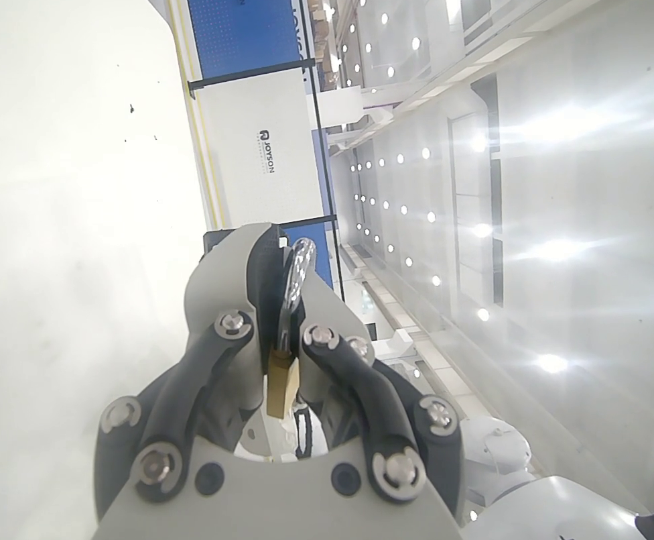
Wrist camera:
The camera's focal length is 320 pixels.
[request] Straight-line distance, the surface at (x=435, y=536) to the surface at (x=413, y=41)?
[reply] approximately 673 centimeters
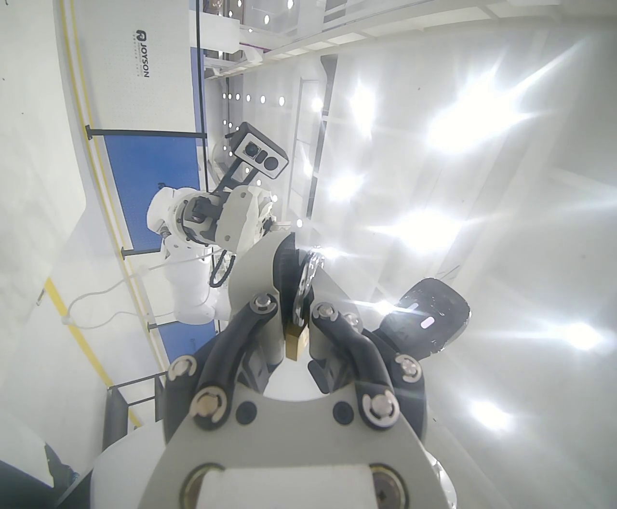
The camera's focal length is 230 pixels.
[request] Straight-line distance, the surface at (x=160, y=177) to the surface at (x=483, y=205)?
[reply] approximately 492 centimeters
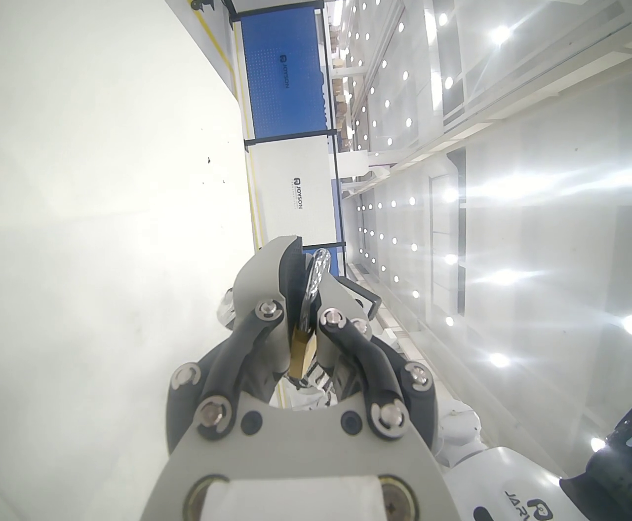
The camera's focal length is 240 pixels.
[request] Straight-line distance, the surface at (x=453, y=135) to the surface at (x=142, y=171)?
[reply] approximately 531 centimeters
